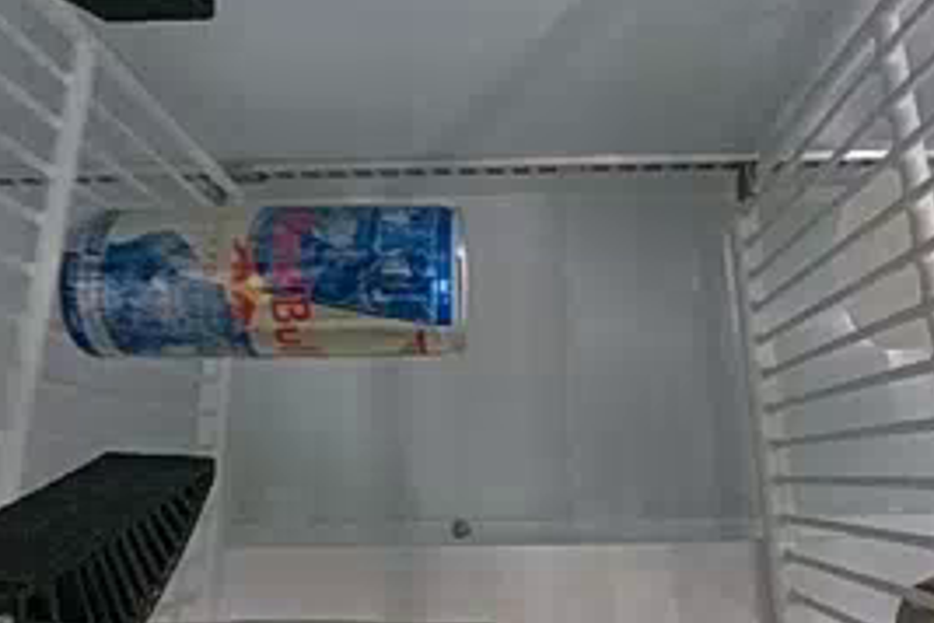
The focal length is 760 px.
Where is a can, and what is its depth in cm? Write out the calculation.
Location: (267, 278)
Edges: (61, 281), (463, 281)
Apparent span = 463 - 61 = 402 px
Real span ~ 13.2 cm
Depth = focal length * real span / apparent span = 760 * 13.2 / 402 = 25.0 cm
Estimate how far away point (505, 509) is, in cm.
39.1
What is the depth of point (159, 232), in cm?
25.2
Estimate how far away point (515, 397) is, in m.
0.404
